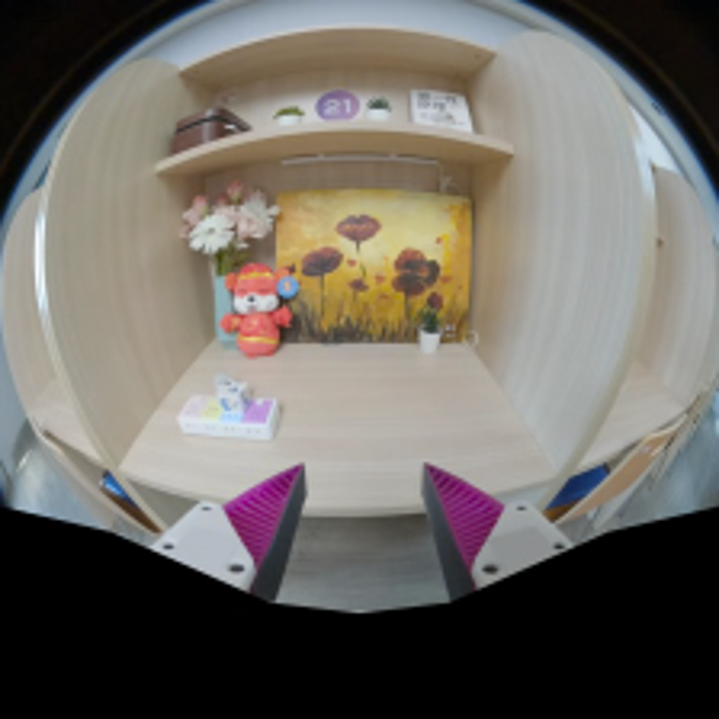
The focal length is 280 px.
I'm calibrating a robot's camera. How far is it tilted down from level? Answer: Approx. 30 deg
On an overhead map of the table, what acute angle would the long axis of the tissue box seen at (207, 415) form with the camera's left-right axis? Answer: Approx. 1 deg
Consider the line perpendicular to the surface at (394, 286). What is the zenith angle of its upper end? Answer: Approx. 80 deg
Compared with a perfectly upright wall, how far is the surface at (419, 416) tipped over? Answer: Approx. 90 deg
